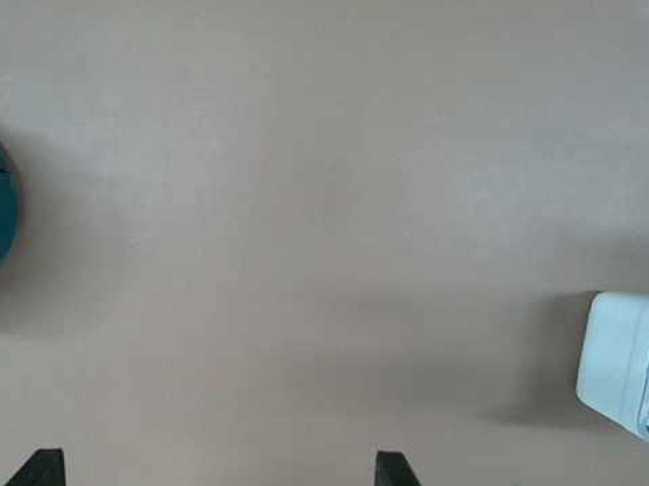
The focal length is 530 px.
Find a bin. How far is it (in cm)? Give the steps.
Position in the image: (630, 361)
Endpoints: (629, 294), (629, 432)
Size in the image = 432 - 294 = 138 px
True size ≈ 14.8 cm
Depth = focal length · true size / size in the image = 530 · 14.8 / 138 = 56.8 cm
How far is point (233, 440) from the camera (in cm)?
65.7
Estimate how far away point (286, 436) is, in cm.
65.7
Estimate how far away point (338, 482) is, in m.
0.665
